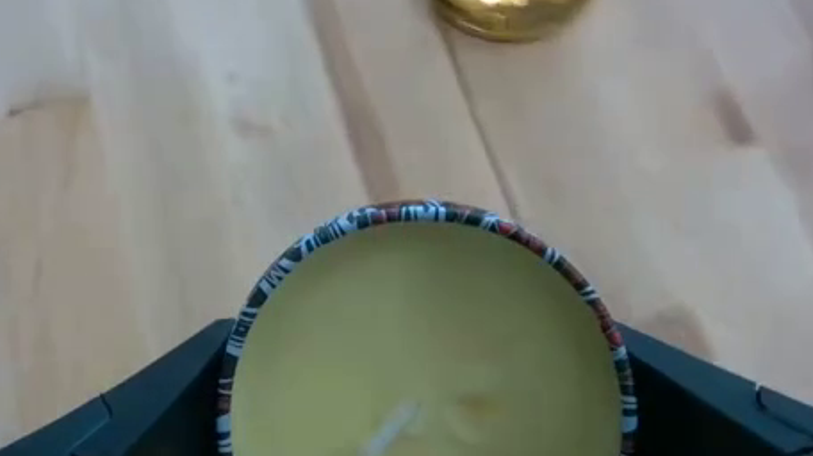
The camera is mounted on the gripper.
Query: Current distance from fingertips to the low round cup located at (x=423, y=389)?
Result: 2.1cm
